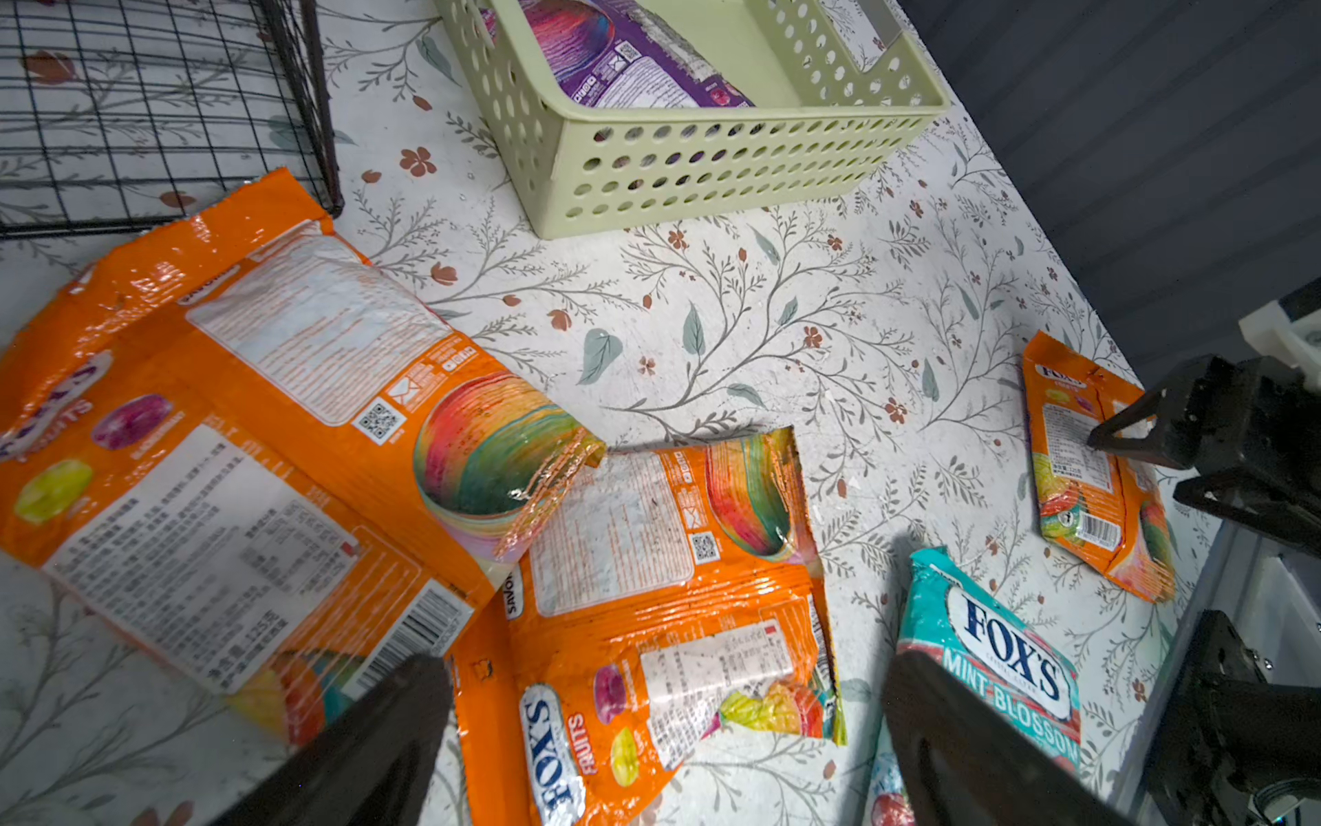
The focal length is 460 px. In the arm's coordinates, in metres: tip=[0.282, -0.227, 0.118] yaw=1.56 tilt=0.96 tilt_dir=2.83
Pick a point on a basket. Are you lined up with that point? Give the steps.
Basket: pixel (603, 167)
Going straight down, the gripper lands at: (571, 658)
Offset right in the image ≈ -0.009 m, ignoring height (the point only appears right of the landing spot because of the viewpoint)
Offset up in the image ≈ 0.185 m
Image right, in the arm's axes = (cos(yaw), sin(yaw)) = (cos(1.56), sin(1.56)) = (0.011, 1.000)
Image up, in the arm's axes = (-sin(yaw), cos(yaw)) = (-1.000, 0.011)
Move = offset right * image right + offset up * image up = -0.009 * (0.011, 1.000) + 0.185 * (-1.000, 0.011) = (-0.185, -0.007) m
Goal = tip + move = (0.282, -0.227) + (-0.185, -0.007) = (0.097, -0.234) m
Length of the move = sqrt((-0.185)^2 + (-0.007)^2) = 0.185 m
Lined up (within 0.02 m)? 0.185 >= 0.02, so no
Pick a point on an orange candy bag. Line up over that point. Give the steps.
Orange candy bag: pixel (282, 471)
Going straight down, the gripper lands at: (571, 658)
Offset right in the image ≈ -0.098 m
Offset up in the image ≈ 0.051 m
Image right, in the arm's axes = (cos(yaw), sin(yaw)) = (cos(1.56), sin(1.56)) = (0.011, 1.000)
Image up, in the arm's axes = (-sin(yaw), cos(yaw)) = (-1.000, 0.011)
Move = offset right * image right + offset up * image up = -0.098 * (0.011, 1.000) + 0.051 * (-1.000, 0.011) = (-0.052, -0.097) m
Goal = tip + move = (0.282, -0.227) + (-0.052, -0.097) = (0.230, -0.324) m
Length of the move = sqrt((-0.052)^2 + (-0.097)^2) = 0.110 m
Lined up before the move (within 0.02 m)? 0.110 >= 0.02, so no
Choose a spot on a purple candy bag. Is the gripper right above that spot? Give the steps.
Purple candy bag: pixel (621, 61)
Going straight down, the gripper lands at: (571, 658)
Offset right in the image ≈ 0.000 m
Offset up in the image ≈ 0.280 m
Image right, in the arm's axes = (cos(yaw), sin(yaw)) = (cos(1.56), sin(1.56)) = (0.011, 1.000)
Image up, in the arm's axes = (-sin(yaw), cos(yaw)) = (-1.000, 0.011)
Move = offset right * image right + offset up * image up = 0.000 * (0.011, 1.000) + 0.280 * (-1.000, 0.011) = (-0.280, 0.003) m
Goal = tip + move = (0.282, -0.227) + (-0.280, 0.003) = (0.002, -0.224) m
Length of the move = sqrt((-0.280)^2 + 0.003^2) = 0.280 m
Lined up (within 0.02 m)? 0.280 >= 0.02, so no
